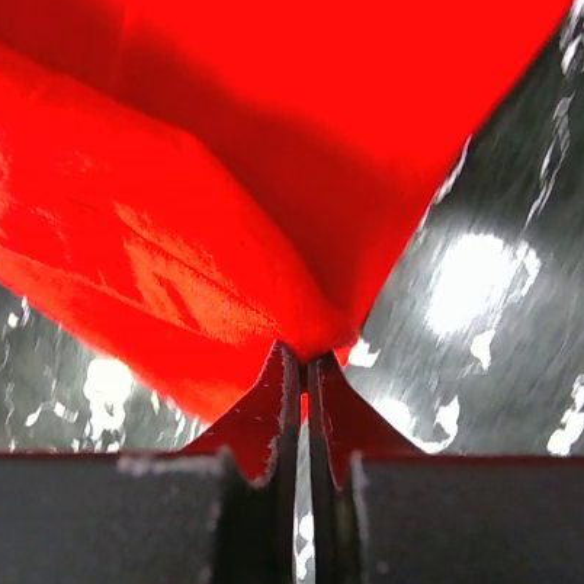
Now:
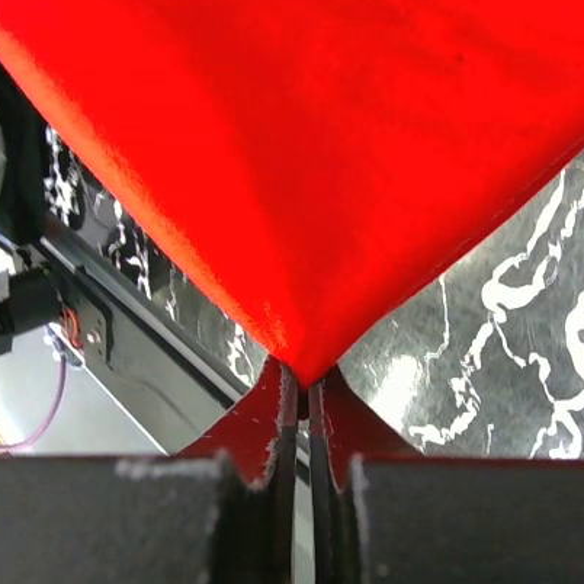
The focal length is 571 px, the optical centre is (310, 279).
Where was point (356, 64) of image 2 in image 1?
hidden
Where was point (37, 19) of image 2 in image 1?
out of view
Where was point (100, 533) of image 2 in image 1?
on the gripper
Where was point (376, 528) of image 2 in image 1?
on the gripper
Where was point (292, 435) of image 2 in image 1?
on the gripper
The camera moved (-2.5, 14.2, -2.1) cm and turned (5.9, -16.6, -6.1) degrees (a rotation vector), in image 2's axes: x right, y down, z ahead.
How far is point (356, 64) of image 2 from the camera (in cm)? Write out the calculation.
Same point in image 1: hidden, so can't triangulate
Estimated depth: about 16.2 cm
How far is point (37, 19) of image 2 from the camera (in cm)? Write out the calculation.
Same point in image 1: out of view, so can't triangulate
Estimated depth: about 16.1 cm
